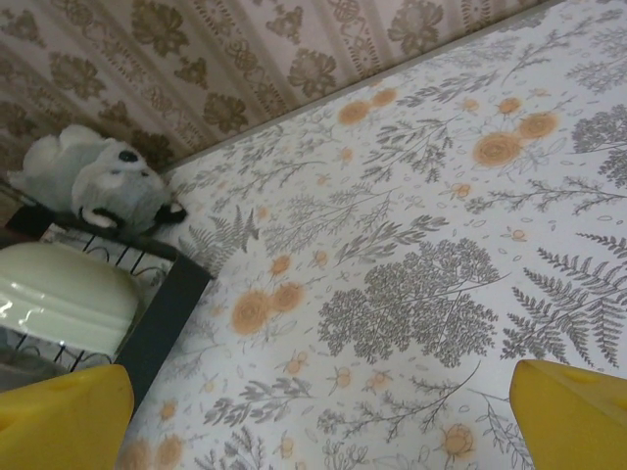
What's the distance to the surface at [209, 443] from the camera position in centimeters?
~32.7 centimeters
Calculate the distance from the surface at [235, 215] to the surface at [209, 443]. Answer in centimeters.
~24.5 centimeters
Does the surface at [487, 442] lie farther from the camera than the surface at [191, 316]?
Nope
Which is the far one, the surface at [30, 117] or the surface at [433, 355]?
The surface at [30, 117]
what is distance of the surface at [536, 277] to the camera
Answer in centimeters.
~28.3 centimeters
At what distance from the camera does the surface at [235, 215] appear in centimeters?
~46.4 centimeters
